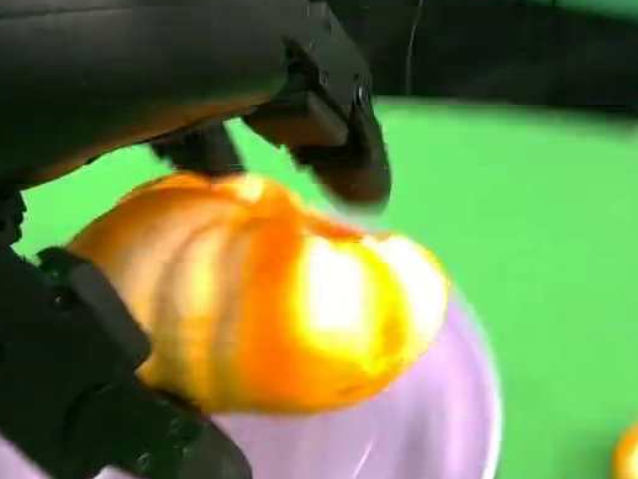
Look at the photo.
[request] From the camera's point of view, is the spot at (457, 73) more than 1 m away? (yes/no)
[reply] no
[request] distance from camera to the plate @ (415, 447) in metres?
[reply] The distance from the camera to the plate @ (415, 447) is 0.191 m.
